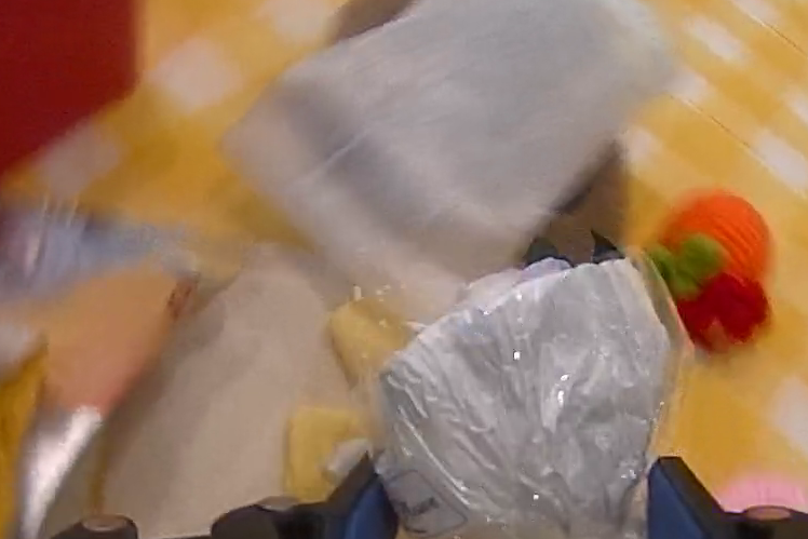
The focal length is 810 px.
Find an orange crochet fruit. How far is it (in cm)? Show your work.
Position in the image: (728, 219)
Opposite edges: (675, 210), (770, 248)
Size in the image = √((770 − 675)² + (248 − 210)²) = 102 px
Physical size ≈ 3.8 cm
Depth = focal length × physical size / size in the image = 810 × 3.8 / 102 = 30.2 cm
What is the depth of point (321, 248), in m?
0.231
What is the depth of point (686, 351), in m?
0.288
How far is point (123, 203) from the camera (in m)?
0.244
